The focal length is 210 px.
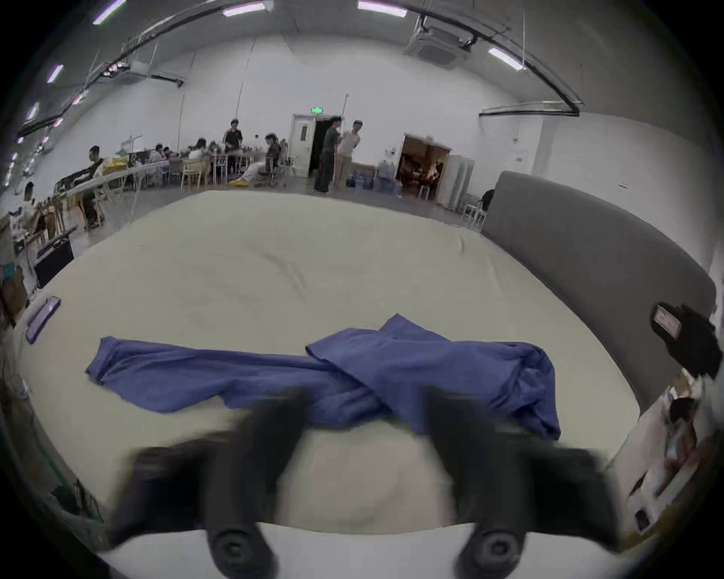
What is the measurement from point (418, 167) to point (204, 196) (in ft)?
23.72

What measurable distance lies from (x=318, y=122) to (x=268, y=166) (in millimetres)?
3076

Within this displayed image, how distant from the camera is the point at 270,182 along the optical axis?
4.07 metres

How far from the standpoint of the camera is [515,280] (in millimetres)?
735

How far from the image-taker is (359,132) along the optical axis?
5.44 m

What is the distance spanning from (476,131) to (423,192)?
3.04 m

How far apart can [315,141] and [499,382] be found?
24.232 ft

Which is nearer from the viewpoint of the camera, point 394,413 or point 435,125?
point 394,413

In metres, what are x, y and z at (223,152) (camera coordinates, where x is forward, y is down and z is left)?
(3.785, -3.349, 3.362)

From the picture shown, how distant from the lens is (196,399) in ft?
0.61

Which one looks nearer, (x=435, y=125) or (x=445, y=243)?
(x=445, y=243)

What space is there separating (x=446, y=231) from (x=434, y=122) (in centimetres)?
679.6

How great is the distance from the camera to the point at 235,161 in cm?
404.0

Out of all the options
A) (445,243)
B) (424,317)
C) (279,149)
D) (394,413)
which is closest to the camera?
(394,413)

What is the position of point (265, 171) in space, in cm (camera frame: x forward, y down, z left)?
(380.7, -250.8, 205.7)

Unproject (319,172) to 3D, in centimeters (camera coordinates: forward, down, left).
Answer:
(377.3, -231.7, 83.6)

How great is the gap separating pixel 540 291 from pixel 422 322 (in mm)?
704

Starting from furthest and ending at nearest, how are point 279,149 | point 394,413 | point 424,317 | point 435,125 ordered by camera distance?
point 435,125 → point 279,149 → point 424,317 → point 394,413

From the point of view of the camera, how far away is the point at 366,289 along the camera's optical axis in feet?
1.53

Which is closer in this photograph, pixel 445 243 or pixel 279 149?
pixel 445 243

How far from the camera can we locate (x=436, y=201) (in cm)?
664.6

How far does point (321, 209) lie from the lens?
1.01m

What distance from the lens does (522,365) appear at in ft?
0.88
